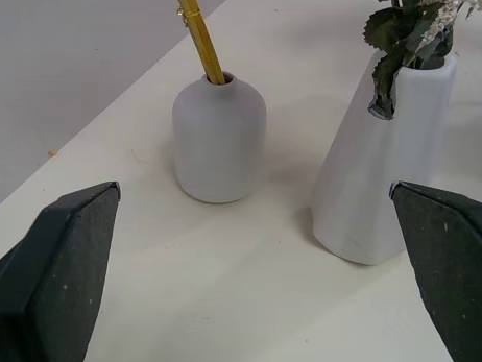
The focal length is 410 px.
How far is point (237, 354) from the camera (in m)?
0.221
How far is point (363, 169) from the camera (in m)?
0.219
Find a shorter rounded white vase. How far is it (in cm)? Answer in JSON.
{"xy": [218, 118], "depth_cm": 24.8}
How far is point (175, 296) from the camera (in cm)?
24.7
